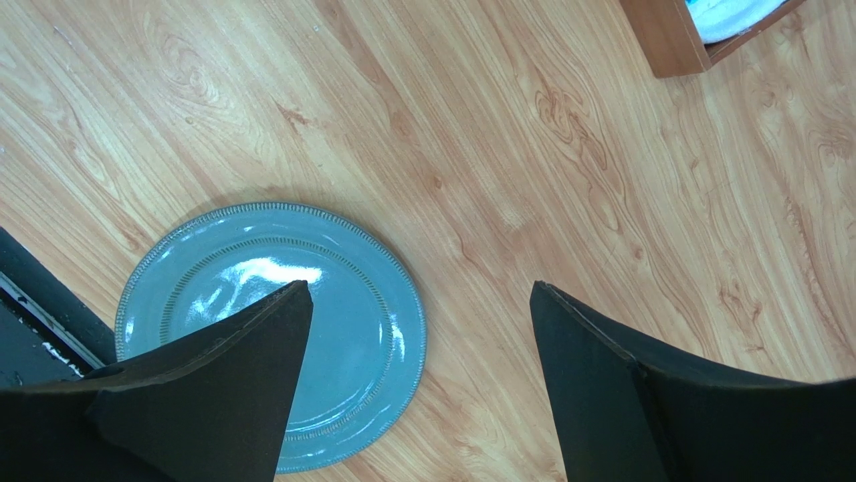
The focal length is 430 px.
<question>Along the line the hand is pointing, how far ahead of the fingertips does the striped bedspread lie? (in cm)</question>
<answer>I can't spot any striped bedspread.</answer>
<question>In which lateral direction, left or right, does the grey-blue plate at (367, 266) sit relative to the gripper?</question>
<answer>Left.</answer>
